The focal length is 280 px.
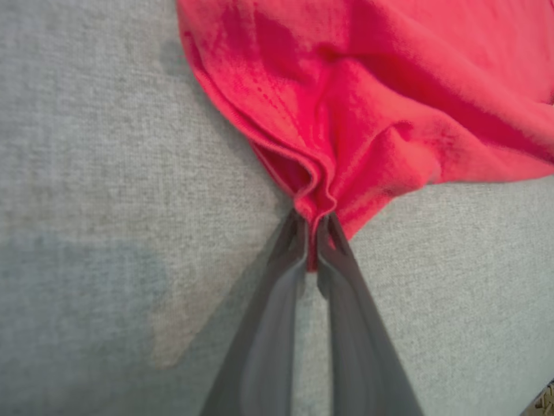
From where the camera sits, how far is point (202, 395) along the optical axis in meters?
0.081

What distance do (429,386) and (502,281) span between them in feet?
0.257

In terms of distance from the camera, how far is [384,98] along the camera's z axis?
10.3 cm

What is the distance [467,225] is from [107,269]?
0.511 feet

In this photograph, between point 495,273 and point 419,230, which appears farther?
point 495,273

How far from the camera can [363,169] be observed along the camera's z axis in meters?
0.102

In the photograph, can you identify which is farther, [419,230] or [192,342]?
[419,230]

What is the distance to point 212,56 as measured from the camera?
0.086 m

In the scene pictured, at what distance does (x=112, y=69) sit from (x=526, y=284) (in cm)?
24.0

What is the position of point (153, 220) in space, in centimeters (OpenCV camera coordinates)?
(-3.3, 0.3, 7.8)

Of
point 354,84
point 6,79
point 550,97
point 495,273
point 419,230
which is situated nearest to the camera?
point 6,79

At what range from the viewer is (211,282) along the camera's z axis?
8.3 cm

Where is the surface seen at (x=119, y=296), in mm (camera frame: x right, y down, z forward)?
(-39, 22, 74)

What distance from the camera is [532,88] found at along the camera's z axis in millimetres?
205

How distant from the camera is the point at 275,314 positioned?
2.55 inches

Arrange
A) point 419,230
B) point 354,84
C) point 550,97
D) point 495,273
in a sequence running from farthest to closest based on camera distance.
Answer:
point 550,97 > point 495,273 > point 419,230 > point 354,84

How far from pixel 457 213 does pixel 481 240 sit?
0.026 metres

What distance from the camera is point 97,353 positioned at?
7.1 centimetres

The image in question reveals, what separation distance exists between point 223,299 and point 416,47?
0.385ft

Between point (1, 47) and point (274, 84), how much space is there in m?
0.072

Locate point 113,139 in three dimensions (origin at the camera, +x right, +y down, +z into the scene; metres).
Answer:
(-0.043, -0.018, 0.076)

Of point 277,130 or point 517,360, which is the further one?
point 517,360

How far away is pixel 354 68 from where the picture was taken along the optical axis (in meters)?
0.103
